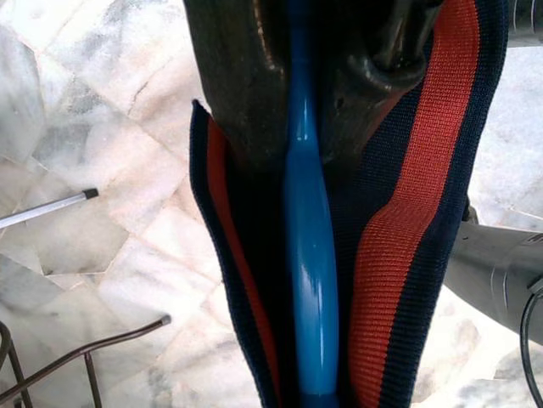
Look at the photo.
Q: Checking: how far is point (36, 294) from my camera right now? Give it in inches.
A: 41.2 in
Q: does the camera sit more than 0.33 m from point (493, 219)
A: yes
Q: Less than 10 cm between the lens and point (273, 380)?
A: yes
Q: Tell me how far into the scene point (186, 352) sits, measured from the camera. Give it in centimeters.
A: 107.1 cm
